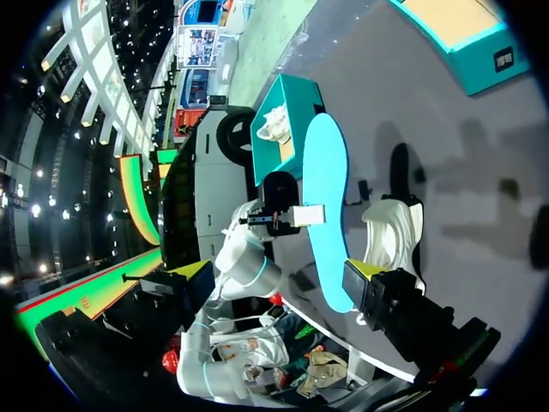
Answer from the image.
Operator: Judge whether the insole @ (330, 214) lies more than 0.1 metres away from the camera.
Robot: yep
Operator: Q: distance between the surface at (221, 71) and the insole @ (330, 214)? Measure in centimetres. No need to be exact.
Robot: approximately 692 centimetres
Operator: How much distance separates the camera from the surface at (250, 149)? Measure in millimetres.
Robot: approximately 2945 millimetres
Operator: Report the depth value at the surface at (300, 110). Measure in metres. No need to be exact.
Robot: approximately 0.48 metres
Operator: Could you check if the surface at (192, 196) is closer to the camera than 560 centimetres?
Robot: yep
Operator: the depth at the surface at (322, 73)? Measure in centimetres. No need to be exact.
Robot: approximately 49 centimetres
